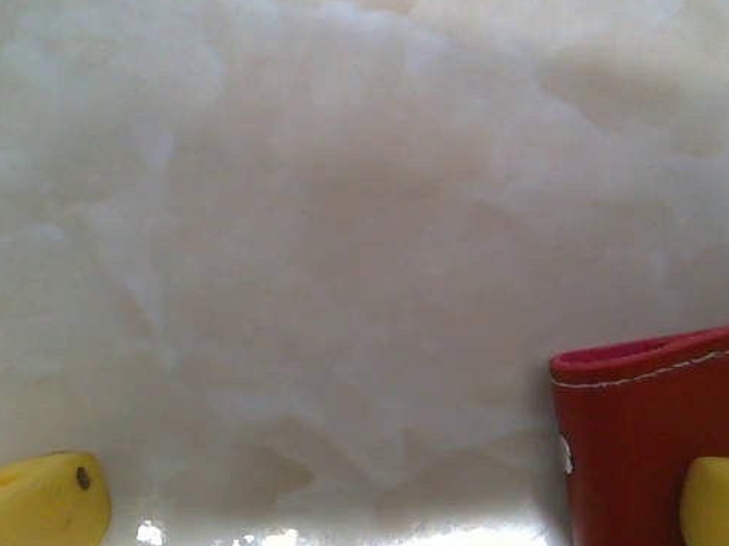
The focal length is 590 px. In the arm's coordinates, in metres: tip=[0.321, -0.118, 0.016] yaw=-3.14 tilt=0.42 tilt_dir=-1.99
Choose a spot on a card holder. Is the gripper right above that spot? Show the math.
Card holder: at (723, 428)
Where the gripper would land: (385, 468)
Error right in the picture ≈ 0.053 m
Error up in the picture ≈ 0.009 m
Picture right, in the arm's axes = (cos(yaw), sin(yaw)) = (cos(-3.14), sin(-3.14)) = (-1.000, -0.002)
Picture up, in the arm's axes = (-sin(yaw), cos(yaw)) = (0.002, -1.000)
Move = error right × picture right + error up × picture up = 0.053 × (-1.000, -0.002) + 0.009 × (0.002, -1.000) = (-0.053, -0.009) m
New position = tip + move = (0.321, -0.118) + (-0.053, -0.009) = (0.268, -0.127) m
Distance to move = √((-0.053)² + (-0.009)²) = 0.054 m
Lined up (within 0.02 m)? 0.054 ≥ 0.02, so no
